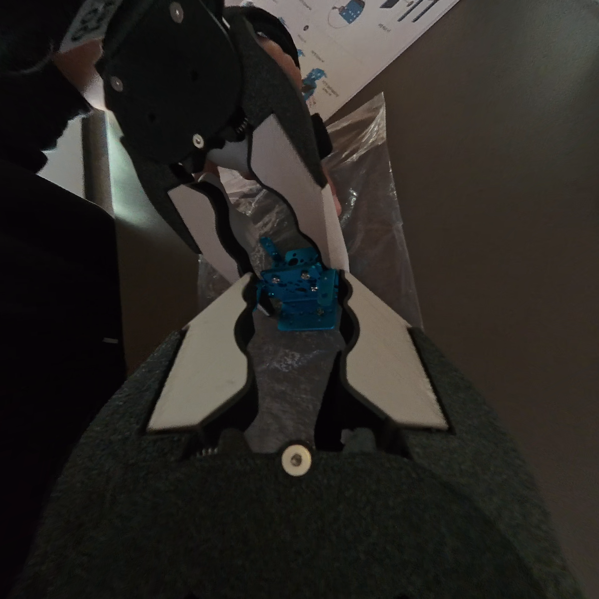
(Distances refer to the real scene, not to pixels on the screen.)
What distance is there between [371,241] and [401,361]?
0.372ft

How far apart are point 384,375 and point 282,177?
0.107 metres

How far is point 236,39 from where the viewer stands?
0.105 meters

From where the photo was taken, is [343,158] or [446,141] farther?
[343,158]

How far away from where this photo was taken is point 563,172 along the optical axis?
0.139 meters

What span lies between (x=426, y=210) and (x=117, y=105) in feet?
0.596

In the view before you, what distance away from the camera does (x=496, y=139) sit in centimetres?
15.6

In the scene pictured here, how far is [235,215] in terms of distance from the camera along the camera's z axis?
0.180 metres

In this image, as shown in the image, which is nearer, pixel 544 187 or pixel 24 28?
pixel 24 28

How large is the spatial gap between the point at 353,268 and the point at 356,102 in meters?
0.138

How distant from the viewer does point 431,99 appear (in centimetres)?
17.7

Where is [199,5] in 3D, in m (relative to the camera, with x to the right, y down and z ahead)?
(-0.039, -0.115, 0.098)

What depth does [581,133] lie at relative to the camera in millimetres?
140

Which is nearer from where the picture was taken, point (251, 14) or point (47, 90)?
point (251, 14)

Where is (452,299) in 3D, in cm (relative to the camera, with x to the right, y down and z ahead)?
(9.0, 0.0, 14.8)

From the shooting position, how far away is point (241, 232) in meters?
0.185

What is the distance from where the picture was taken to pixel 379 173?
0.181 meters

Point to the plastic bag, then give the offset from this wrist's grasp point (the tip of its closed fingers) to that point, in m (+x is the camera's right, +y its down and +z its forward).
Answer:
(366, 194), offset (0.049, -0.060, 0.029)

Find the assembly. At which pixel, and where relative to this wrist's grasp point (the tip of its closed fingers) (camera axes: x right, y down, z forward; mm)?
(301,311), offset (2, 24, 23)
